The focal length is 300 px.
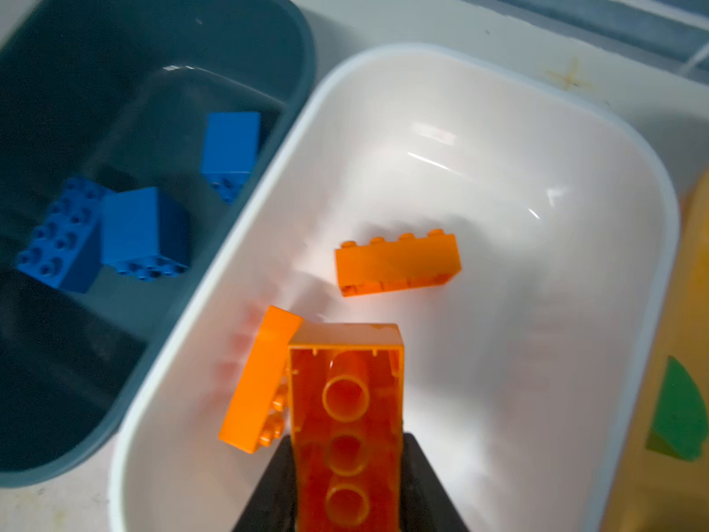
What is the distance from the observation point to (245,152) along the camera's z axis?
0.575ft

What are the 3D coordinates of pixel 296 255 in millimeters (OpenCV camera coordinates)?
(-35, -5, 181)

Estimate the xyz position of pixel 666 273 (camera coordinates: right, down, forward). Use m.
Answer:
(0.122, 0.003, 0.123)

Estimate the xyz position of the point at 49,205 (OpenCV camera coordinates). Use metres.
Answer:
(-0.187, -0.034, 0.178)

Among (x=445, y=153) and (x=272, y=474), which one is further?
(x=445, y=153)

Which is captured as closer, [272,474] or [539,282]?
[272,474]

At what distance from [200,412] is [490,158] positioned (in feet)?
0.669

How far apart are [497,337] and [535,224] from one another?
0.070 metres

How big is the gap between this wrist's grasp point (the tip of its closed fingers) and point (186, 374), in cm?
7.7

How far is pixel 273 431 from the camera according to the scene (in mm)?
144

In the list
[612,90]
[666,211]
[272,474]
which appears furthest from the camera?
[612,90]

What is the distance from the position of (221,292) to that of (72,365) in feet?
0.425

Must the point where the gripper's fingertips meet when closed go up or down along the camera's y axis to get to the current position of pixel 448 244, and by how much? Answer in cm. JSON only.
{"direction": "up", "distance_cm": 6.3}

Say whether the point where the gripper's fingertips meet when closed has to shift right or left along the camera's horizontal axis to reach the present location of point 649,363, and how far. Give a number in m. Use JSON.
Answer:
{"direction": "right", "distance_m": 0.114}

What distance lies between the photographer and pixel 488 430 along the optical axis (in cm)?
16.4

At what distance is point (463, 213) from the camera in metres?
0.192

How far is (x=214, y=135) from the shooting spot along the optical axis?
17.9 cm

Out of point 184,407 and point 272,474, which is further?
point 184,407

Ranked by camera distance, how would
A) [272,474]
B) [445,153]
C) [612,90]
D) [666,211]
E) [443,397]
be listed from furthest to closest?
[612,90], [445,153], [443,397], [666,211], [272,474]

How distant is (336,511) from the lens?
7.4cm

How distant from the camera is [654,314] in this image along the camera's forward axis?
11.9 cm

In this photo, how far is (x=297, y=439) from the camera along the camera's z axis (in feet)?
0.251

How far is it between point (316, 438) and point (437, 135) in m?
0.164

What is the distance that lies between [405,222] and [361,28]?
15.7cm

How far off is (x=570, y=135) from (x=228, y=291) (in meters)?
0.177

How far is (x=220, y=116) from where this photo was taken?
183mm

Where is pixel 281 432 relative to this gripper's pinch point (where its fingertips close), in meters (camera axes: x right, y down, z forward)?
(-0.033, 0.026, 0.056)
